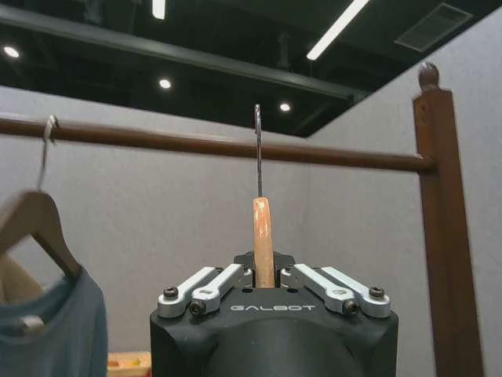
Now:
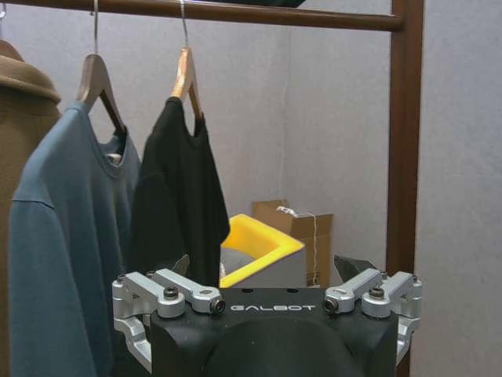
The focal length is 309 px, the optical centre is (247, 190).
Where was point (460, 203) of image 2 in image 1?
out of view
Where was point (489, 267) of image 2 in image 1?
out of view
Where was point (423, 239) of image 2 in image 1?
out of view
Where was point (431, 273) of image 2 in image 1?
out of view
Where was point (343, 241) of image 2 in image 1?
out of view
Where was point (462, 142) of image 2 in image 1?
out of view
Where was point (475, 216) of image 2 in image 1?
out of view
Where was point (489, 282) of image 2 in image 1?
out of view
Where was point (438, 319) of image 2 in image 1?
out of view
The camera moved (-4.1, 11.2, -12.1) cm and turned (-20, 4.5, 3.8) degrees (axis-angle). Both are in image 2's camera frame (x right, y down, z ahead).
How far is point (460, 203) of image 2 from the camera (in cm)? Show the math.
Same point in image 1: out of view, so can't triangulate
Depth ≈ 113.7 cm
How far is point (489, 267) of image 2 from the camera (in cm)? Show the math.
Same point in image 1: out of view, so can't triangulate
Depth ≈ 108.3 cm
